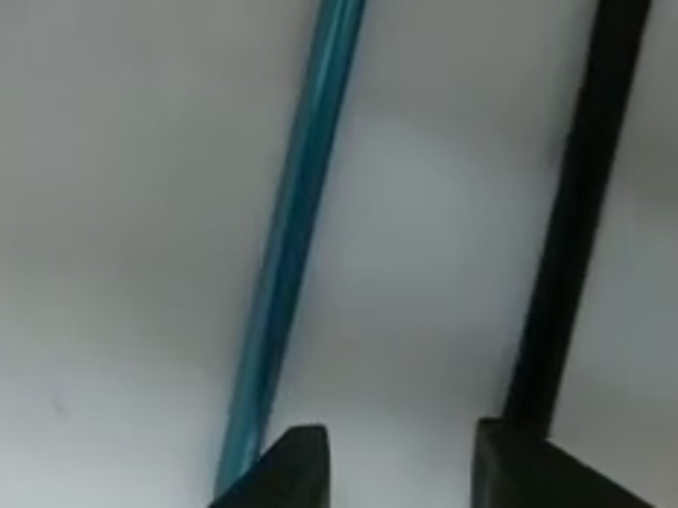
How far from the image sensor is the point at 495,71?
0.107m

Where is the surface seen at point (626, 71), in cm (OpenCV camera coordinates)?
(3.1, -2.0, 10.5)

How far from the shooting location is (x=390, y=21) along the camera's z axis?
0.348ft

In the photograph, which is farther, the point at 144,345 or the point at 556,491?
the point at 144,345

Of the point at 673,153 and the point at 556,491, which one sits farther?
the point at 673,153

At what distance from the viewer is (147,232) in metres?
0.116

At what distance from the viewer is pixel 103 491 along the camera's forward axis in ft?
0.430

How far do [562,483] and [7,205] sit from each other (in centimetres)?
7.3

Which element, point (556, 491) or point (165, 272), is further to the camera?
point (165, 272)

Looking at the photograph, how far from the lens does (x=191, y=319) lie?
12.1 centimetres

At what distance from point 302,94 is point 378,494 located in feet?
0.184

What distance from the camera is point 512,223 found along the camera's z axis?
0.374 ft

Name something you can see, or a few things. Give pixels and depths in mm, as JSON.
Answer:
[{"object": "black stick", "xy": [568, 261], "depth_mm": 113}, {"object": "teal stick", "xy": [314, 109], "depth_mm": 109}]

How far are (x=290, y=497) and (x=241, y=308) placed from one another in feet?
0.133

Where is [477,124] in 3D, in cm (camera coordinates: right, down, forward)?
(1.6, -1.5, 11.0)

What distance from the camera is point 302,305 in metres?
0.119

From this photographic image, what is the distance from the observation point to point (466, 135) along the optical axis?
4.34 inches
